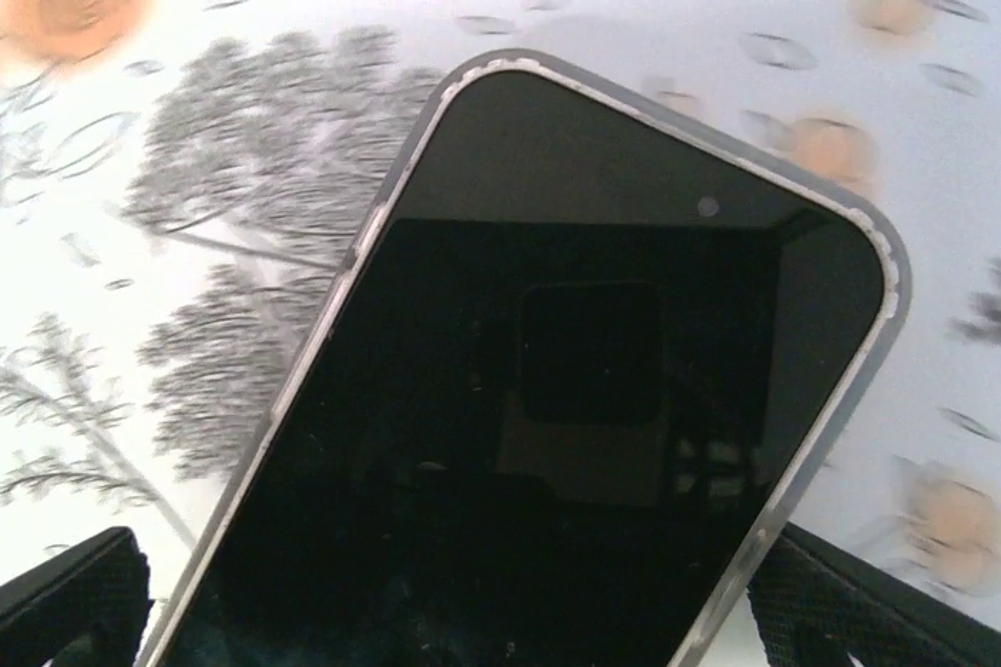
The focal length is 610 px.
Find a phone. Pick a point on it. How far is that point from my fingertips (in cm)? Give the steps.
Where the fingertips would meet: pixel (453, 565), depth ~ 9.5 cm
Phone: pixel (595, 348), depth ~ 9.3 cm
Forward = object depth - fingertip depth = 9.3 - 9.5 = -0.2 cm
Right of the fingertips ~ 2.1 cm
Down from the fingertips ~ -3.4 cm
Distance = sqrt(forward**2 + right**2 + down**2) = sqrt((-0.2)**2 + 2.1**2 + (-3.4)**2) = 4.0 cm
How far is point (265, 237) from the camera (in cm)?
11.2
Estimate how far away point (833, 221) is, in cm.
8.7
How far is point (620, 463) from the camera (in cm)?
9.2
